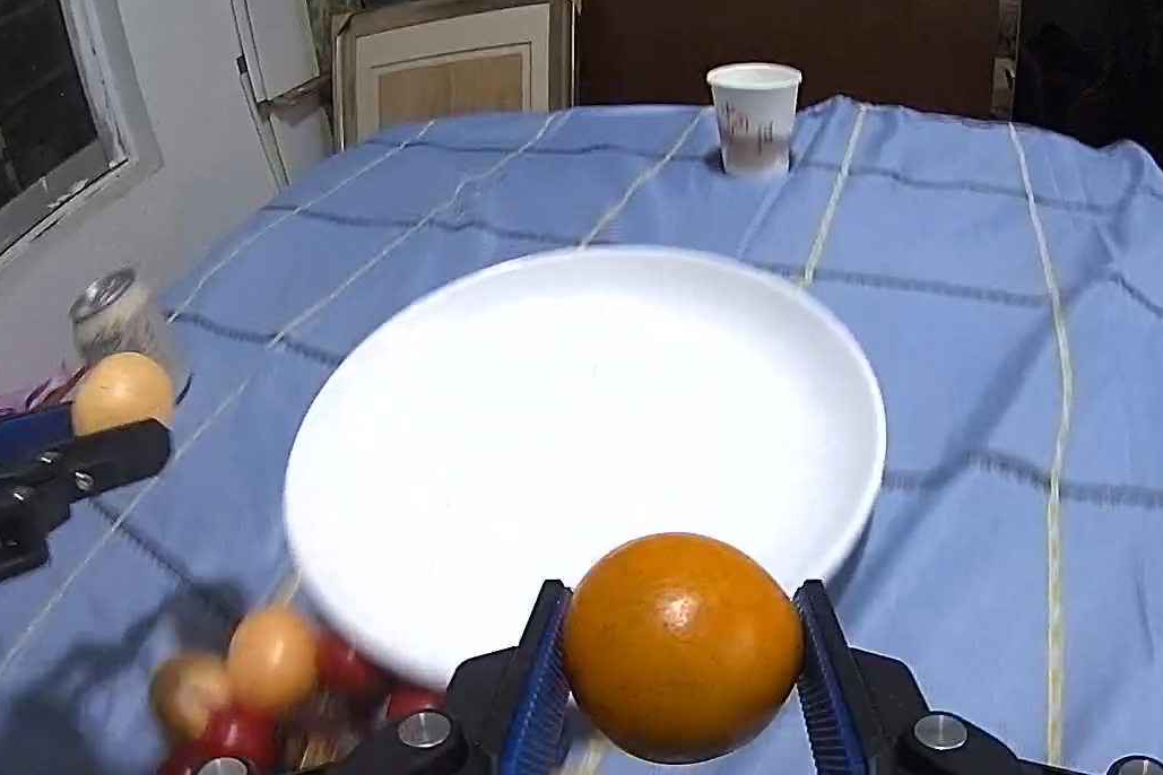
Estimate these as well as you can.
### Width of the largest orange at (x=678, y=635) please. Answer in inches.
The largest orange at (x=678, y=635): about 1.4 in.

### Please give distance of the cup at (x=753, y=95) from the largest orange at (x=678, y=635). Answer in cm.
47.5 cm or so.

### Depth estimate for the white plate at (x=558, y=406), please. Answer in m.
Roughly 0.331 m from the viewpoint.

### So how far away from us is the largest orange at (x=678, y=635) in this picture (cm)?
That's 9.5 cm.

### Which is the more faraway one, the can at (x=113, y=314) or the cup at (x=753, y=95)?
The cup, I'd say.

